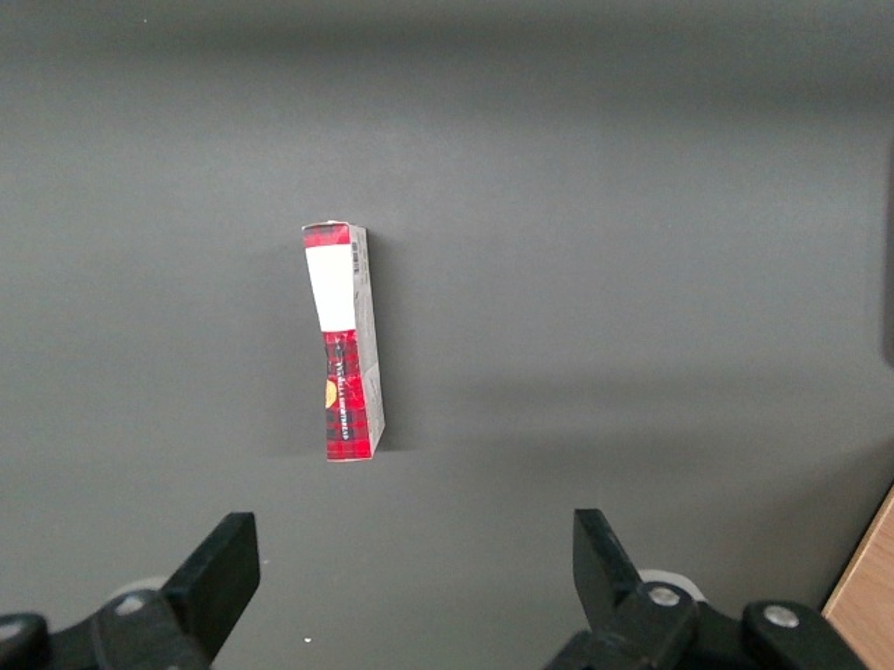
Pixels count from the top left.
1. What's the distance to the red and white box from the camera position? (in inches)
17 inches
